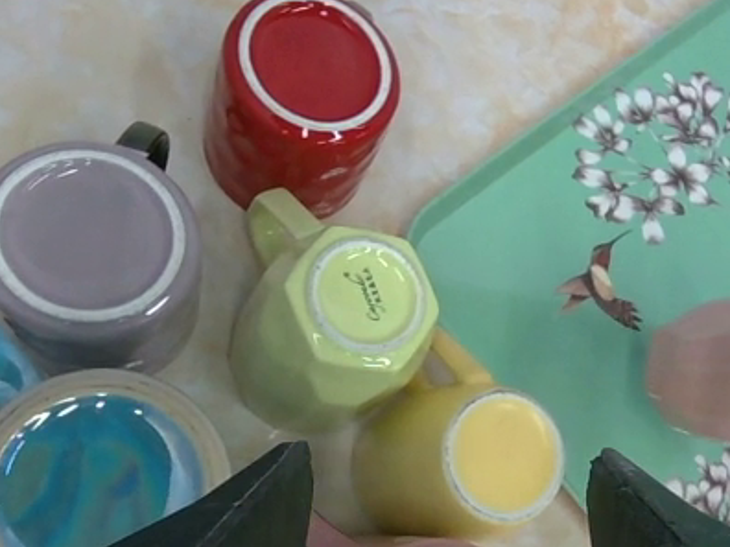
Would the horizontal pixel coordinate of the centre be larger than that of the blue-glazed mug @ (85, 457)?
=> Yes.
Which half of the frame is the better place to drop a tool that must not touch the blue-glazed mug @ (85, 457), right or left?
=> Right.
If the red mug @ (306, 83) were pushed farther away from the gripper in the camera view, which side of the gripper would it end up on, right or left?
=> Left.
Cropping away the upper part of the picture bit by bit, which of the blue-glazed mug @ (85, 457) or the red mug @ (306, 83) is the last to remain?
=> The blue-glazed mug.
